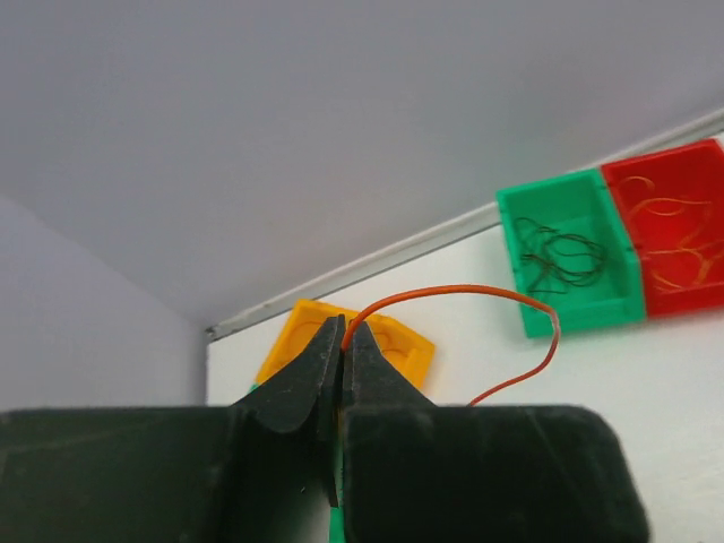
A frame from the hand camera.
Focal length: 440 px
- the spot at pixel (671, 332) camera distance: 46.4 cm.
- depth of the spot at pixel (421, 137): 54.1 cm.
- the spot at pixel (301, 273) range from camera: 68.5 cm.
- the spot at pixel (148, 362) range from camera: 59.1 cm.
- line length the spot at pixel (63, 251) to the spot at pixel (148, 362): 17.4 cm.
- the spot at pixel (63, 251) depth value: 52.8 cm.
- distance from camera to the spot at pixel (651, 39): 50.0 cm.
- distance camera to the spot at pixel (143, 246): 58.1 cm.
